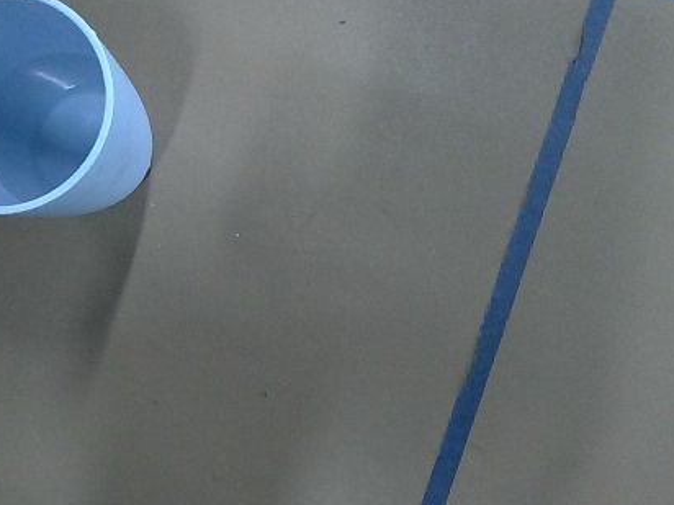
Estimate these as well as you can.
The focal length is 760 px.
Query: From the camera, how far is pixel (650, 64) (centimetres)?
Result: 34.7 cm or so.
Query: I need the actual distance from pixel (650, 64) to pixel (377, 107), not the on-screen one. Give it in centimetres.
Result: About 12.2 cm, straight-line.
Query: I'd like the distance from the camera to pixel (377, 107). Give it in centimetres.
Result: It's about 34.6 cm away.
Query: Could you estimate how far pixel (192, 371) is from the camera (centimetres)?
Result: Close to 34.3 cm.
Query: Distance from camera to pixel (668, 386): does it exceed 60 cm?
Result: no
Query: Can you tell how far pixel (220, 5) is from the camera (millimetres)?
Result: I'd estimate 348 mm.
